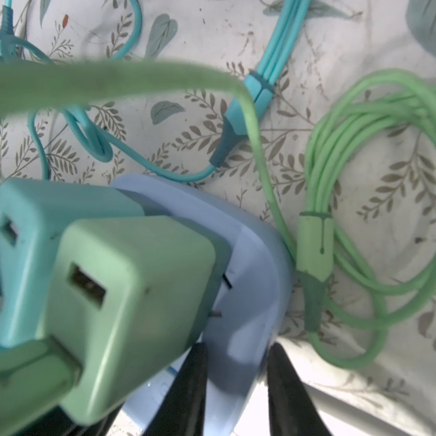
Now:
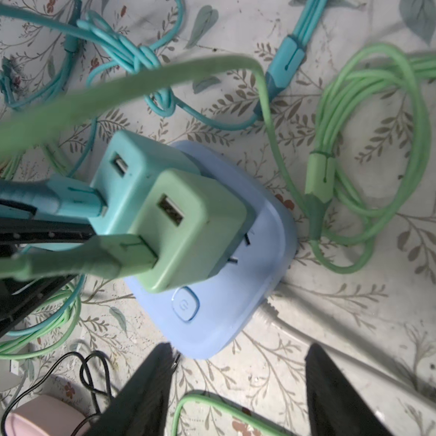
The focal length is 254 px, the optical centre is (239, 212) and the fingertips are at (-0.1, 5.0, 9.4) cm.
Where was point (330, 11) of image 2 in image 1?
[316, 22]
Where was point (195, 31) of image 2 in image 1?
[151, 47]
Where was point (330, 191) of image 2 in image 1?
[330, 262]
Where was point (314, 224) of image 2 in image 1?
[311, 310]
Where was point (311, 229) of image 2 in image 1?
[307, 315]
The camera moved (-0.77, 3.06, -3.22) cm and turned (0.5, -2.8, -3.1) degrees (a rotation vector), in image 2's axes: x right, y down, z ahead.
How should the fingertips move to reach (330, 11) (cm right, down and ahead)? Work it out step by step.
Same point in image 1: (316, 22)
Lens distortion: small, but non-square pixels can throw off triangulation
Depth ~ 14.2 cm
Right of the camera ~ 5.1 cm
Down from the camera ~ -10.6 cm
Offset = (right, down, depth) - fingertips = (5.1, -10.6, 14.2) - (-0.1, 5.0, 9.4) = (5.2, -15.6, 4.8) cm
If I closed now, would that point be between the fingertips? no
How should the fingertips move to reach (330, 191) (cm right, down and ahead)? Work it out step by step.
Same point in image 1: (330, 262)
Lens distortion: small
With the camera's turn undone = (330, 262) rotated by (-0.5, 2.8, 3.1) degrees = (341, 271)
Shift in y = 271 - 191 = 80 px
Pixels from centre = 271 - 212 = 59 px
Depth = (focal length * move down - pixels from centre * move ahead) / shift = (254 * 3.06 - 59 * (-3.22)) / 80 = (777.24 - (-189.98)) / 80 = 967.22 / 80 = 12.1 cm
Right of the camera = (x - centre x) * depth / focal length = (330 - 239) * 12.1 / 254 = 4.3 cm
Down from the camera = (y - centre y) * depth / focal length = (191 - 212) * 12.1 / 254 = -1.0 cm
Offset = (right, down, depth) - fingertips = (4.3, -1.0, 12.1) - (-0.1, 5.0, 9.4) = (4.4, -6.0, 2.7) cm
If I closed now, would that point be between the fingertips? no
